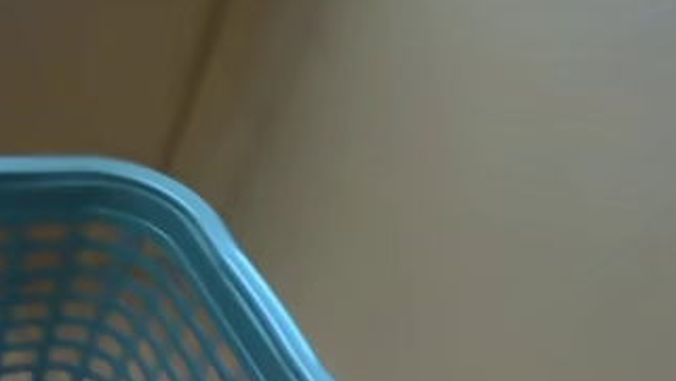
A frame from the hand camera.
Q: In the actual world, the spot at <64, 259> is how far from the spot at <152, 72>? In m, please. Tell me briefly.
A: Somewhere around 0.269 meters.
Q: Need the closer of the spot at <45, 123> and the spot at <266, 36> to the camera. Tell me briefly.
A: Going with the spot at <45, 123>.
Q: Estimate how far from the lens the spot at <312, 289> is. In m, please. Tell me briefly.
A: That's 0.791 meters.
